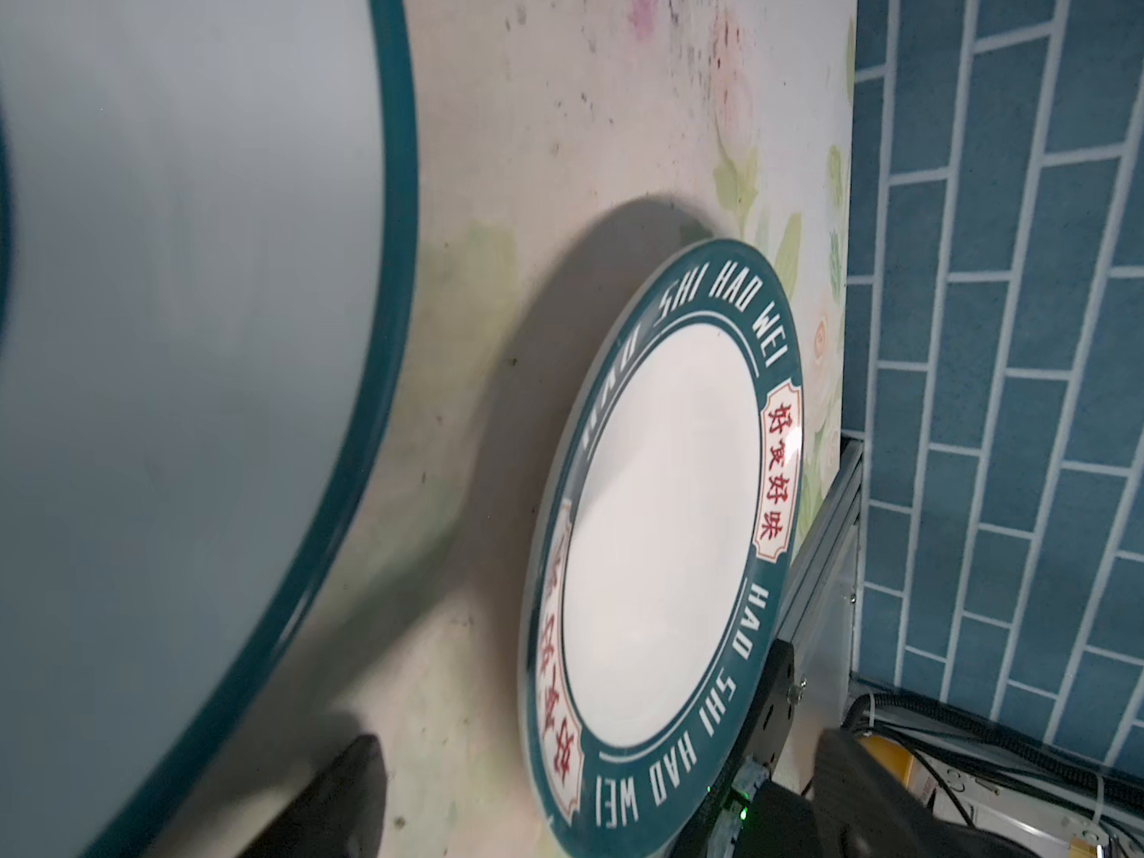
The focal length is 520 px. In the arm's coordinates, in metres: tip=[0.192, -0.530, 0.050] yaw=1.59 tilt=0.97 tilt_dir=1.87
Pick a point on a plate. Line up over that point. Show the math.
Plate: at (661, 554)
Going straight down, the gripper lands at: (522, 716)
Gap right in the picture ≈ 0.084 m
Gap up in the picture ≈ -0.002 m
Picture right, in the arm's axes = (cos(yaw), sin(yaw)) = (cos(1.59), sin(1.59)) = (-0.019, 1.000)
Picture up, in the arm's axes = (-sin(yaw), cos(yaw)) = (-1.000, -0.019)
Move = gap right × picture right + gap up × picture up = 0.084 × (-0.019, 1.000) + (-0.002) × (-1.000, -0.019) = (0.000, 0.084) m
Goal = tip + move = (0.192, -0.530) + (0.000, 0.084) = (0.192, -0.446) m
Length of the move = √(0.000² + 0.084²) = 0.084 m
Lined up before the move (within 0.02 m)? 0.084 ≥ 0.02, so no
